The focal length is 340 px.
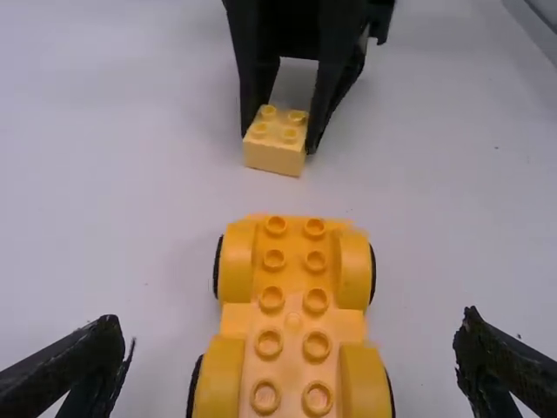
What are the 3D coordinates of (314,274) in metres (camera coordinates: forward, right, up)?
(0.130, 0.011, -0.024)

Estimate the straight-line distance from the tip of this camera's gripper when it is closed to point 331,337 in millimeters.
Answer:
27

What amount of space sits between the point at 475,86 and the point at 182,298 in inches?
10.42

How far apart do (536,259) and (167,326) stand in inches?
6.87

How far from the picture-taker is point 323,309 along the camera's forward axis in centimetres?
11.9

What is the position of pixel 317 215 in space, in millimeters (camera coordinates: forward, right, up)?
(175, 16, -2)

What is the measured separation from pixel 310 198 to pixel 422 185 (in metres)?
0.066

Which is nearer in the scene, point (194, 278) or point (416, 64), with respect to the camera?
point (194, 278)

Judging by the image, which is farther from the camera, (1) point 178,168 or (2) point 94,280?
(1) point 178,168

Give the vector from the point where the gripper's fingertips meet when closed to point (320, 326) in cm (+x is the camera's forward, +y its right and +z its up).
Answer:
(2.3, 1.2, -0.5)

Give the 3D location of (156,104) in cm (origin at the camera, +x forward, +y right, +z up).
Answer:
(22.8, -8.8, 7.3)

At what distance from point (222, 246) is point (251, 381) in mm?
46

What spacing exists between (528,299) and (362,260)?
0.089 meters

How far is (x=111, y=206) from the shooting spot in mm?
172

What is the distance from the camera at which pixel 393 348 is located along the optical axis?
0.135 meters

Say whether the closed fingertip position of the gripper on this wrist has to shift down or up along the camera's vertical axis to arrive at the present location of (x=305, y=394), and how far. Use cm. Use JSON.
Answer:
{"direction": "down", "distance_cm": 2.0}

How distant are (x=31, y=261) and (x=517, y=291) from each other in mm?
220

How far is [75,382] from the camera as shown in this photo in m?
0.075

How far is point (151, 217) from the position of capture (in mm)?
169

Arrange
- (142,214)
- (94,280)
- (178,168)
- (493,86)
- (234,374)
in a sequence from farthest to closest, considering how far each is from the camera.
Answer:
(493,86) > (178,168) > (142,214) > (94,280) > (234,374)

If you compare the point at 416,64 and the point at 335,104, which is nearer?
the point at 335,104

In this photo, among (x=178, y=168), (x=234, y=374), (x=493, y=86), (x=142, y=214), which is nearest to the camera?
(x=234, y=374)

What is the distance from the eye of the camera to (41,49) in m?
0.267

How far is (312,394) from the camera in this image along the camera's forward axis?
10.3 cm

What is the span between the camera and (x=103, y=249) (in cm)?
15.6

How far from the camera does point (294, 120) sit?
0.187 metres

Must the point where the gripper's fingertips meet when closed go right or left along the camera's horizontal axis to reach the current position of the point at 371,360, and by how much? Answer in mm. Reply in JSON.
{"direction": "right", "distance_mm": 26}
